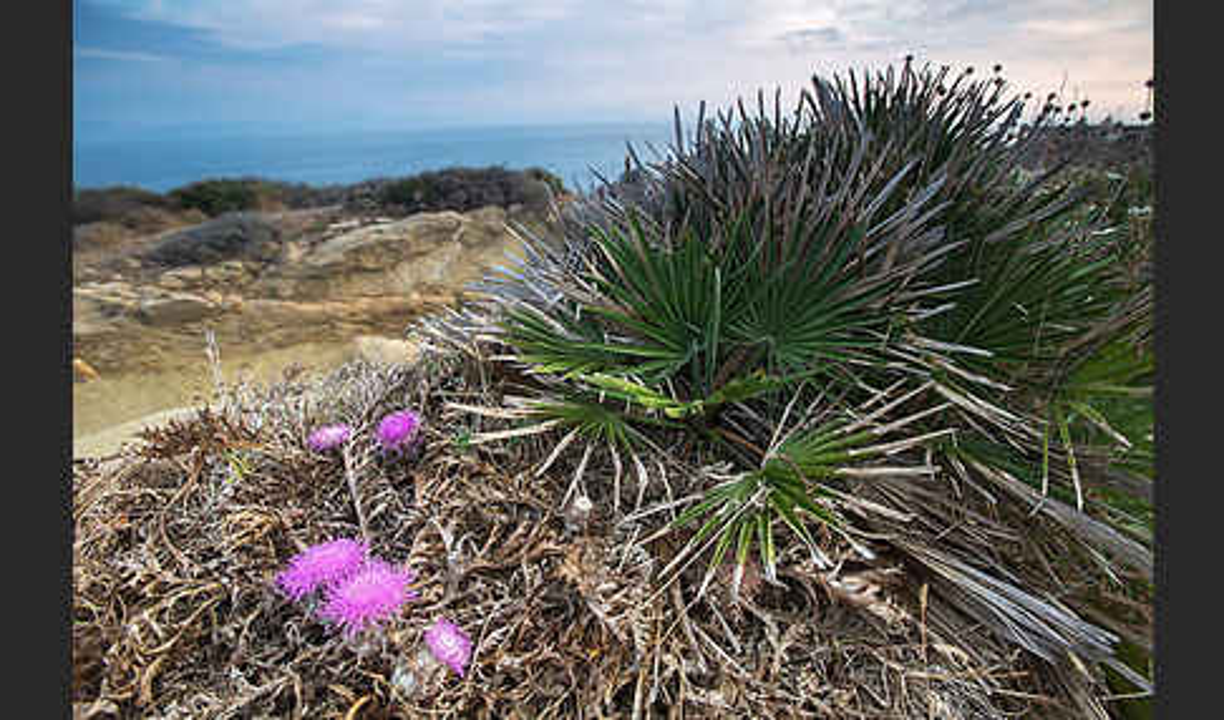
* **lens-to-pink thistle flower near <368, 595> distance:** 0.394 meters
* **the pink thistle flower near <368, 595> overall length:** 0.050 meters
